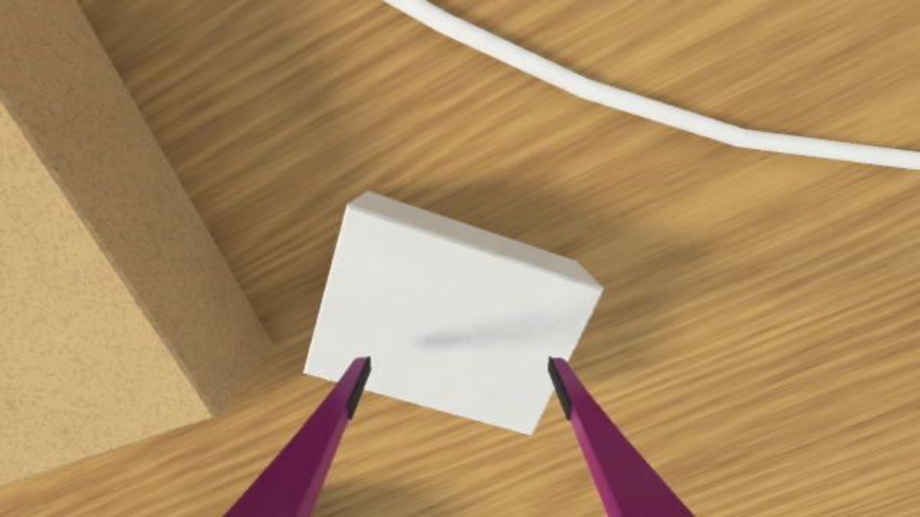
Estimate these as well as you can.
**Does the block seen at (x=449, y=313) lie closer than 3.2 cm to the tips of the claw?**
Yes.

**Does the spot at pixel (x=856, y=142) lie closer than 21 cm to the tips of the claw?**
Yes.

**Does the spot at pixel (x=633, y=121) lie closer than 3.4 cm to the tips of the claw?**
No.

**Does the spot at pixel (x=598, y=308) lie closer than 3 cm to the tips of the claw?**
No.

